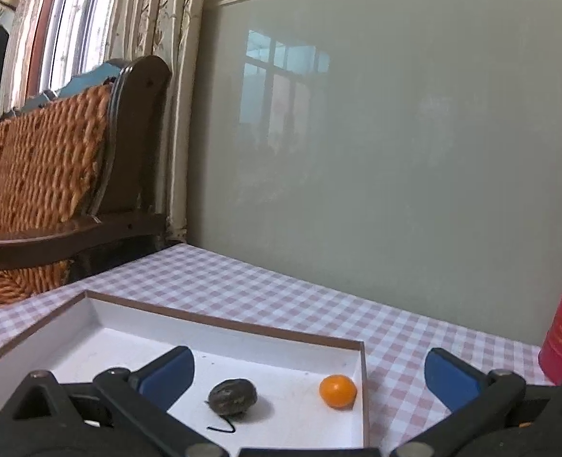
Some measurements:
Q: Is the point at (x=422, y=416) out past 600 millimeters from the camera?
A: no
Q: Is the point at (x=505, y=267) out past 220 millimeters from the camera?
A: yes
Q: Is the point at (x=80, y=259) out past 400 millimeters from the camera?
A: yes
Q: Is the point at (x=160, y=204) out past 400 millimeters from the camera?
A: yes
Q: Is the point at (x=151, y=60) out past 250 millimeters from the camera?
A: yes
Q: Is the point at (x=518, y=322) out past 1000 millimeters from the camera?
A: no
